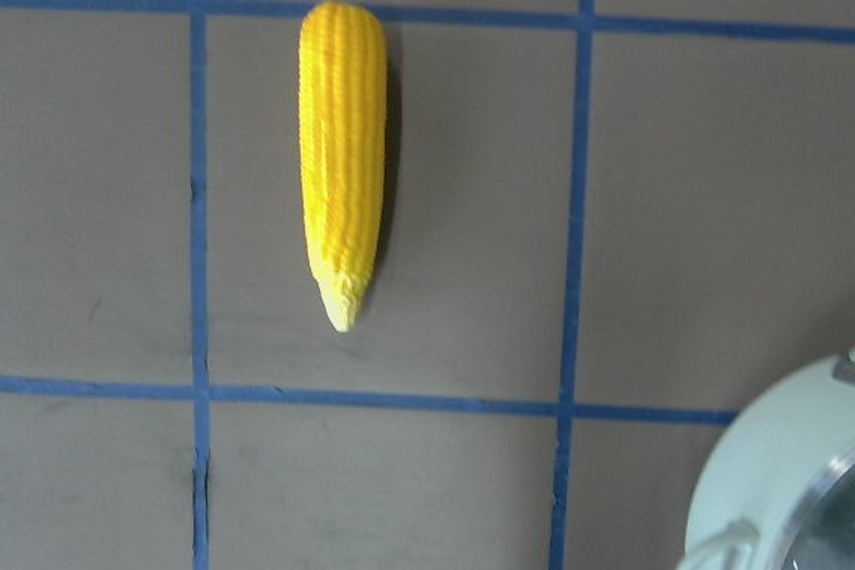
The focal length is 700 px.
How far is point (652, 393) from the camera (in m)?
0.46
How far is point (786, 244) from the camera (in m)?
0.45
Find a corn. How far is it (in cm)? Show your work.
Location: (341, 98)
Edges: (301, 166), (383, 166)
Apparent size = 383 - 301 = 82 px
Real size: about 4.9 cm
Distance from the camera = focal length * real size / apparent size = 700 * 4.9 / 82 = 41.8 cm
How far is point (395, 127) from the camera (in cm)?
44.6
